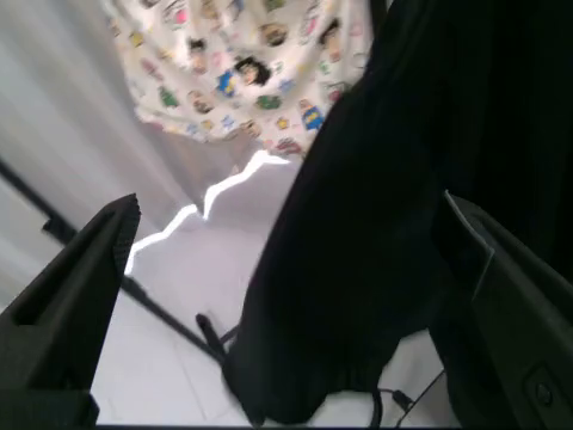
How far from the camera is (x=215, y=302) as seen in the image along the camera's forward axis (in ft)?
4.284

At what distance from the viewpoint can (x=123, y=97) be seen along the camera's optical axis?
3.977 ft

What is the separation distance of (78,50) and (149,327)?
2.995ft

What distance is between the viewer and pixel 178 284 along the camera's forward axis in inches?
54.78

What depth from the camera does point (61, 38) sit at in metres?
1.028

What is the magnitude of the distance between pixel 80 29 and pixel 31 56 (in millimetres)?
155

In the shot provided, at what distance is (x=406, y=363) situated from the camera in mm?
1047

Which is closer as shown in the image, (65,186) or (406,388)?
(406,388)

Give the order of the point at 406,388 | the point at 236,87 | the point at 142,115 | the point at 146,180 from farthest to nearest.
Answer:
the point at 146,180 > the point at 406,388 > the point at 142,115 > the point at 236,87

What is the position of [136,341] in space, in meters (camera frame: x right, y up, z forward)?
(-0.516, -0.437, 1.290)

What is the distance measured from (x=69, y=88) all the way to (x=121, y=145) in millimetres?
251

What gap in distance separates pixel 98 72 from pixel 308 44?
82.3 cm

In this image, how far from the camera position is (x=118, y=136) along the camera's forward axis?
4.223 feet

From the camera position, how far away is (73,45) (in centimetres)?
105.3

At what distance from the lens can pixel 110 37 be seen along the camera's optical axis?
107.8 cm

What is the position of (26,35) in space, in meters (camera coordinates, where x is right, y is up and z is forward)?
(-0.698, 0.485, 0.979)

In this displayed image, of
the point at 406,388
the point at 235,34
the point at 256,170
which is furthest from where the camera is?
the point at 256,170

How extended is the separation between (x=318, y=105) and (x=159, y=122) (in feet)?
1.145

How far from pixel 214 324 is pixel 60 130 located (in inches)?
31.26

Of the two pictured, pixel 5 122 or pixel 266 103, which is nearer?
pixel 266 103

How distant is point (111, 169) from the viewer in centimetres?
133.7

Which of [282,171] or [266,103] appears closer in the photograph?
[266,103]

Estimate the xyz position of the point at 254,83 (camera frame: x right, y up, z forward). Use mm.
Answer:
(-55, 230, 675)
